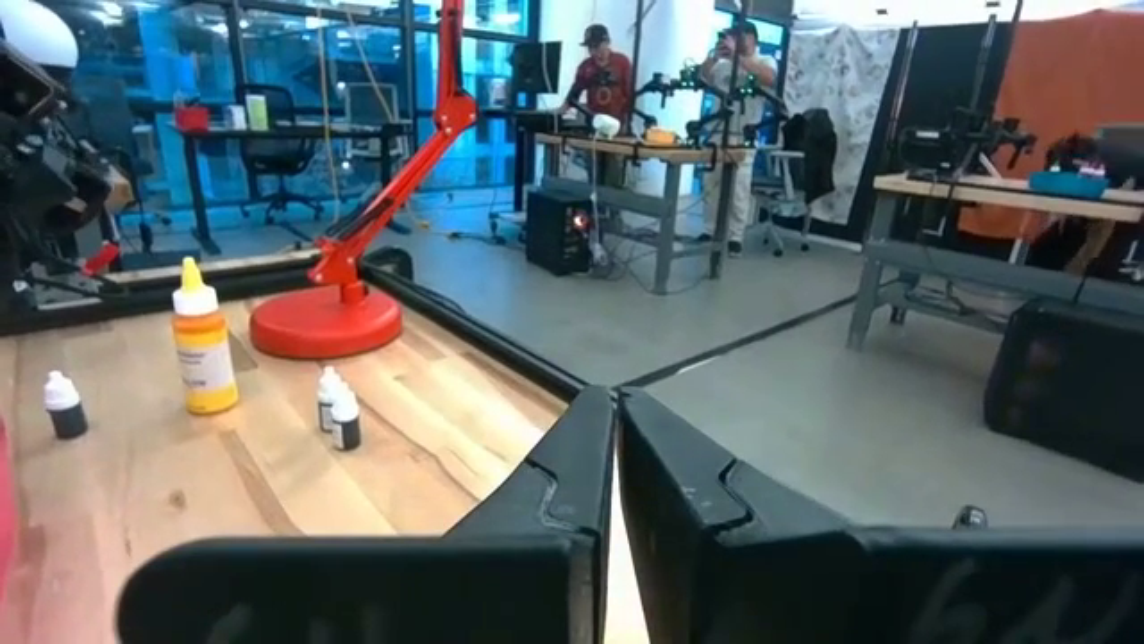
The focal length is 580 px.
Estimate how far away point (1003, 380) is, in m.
2.077
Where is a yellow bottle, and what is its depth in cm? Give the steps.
Position in the image: (201, 322)
Opposite edges: (187, 258), (215, 412)
Span in the image = √((215 - 187)² + (412 - 258)²) = 157 px
Real span ≈ 12.0 cm
Depth = focal length × real span / span in the image = 580 × 12.0 / 157 = 44.3 cm
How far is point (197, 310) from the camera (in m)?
0.427
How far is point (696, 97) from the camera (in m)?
3.282
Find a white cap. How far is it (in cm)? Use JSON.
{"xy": [61, 396], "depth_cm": 40.0}
